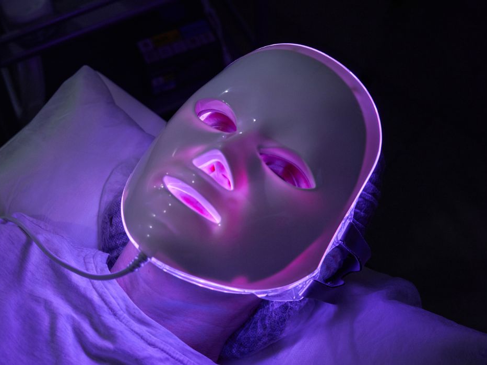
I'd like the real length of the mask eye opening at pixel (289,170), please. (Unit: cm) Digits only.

5.2

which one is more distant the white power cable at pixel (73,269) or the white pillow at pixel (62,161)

white pillow

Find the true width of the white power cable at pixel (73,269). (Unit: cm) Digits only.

0.4

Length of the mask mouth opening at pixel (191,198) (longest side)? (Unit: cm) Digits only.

5.7

